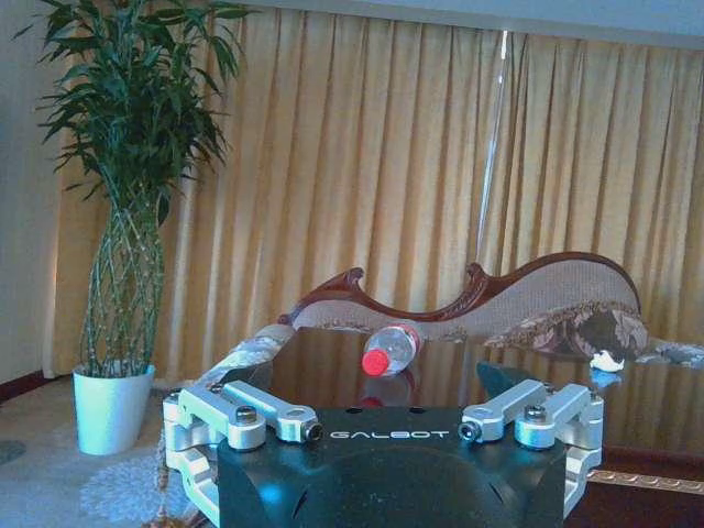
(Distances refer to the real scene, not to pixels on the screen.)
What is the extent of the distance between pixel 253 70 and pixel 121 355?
5.682 feet

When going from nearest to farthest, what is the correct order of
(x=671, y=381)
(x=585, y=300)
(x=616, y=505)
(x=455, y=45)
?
(x=616, y=505)
(x=671, y=381)
(x=585, y=300)
(x=455, y=45)

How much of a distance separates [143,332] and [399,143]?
1711mm

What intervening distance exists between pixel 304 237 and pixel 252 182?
447 millimetres

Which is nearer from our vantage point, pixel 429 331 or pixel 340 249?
pixel 429 331

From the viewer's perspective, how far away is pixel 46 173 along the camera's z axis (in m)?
2.401

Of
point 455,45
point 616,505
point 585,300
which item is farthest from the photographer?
point 455,45

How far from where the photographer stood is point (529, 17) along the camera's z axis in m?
2.313

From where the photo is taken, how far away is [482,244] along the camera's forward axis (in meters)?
2.551

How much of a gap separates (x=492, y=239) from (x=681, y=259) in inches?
45.06

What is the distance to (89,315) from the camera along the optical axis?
6.042ft

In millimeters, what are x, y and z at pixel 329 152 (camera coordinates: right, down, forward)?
(-145, -696, 2556)

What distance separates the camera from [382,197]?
256.2cm

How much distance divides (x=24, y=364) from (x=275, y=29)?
239.5cm

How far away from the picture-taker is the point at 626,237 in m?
2.580

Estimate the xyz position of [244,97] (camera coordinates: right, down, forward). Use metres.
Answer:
(-0.644, -1.019, 2.541)

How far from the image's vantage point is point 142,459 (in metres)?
1.844

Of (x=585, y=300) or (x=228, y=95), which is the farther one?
(x=228, y=95)

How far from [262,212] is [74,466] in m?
1.529

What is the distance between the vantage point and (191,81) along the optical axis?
2051 mm

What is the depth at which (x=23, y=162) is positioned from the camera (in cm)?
225.2

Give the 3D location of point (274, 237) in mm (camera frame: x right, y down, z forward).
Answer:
(-473, -197, 2579)

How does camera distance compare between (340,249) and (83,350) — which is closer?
(83,350)
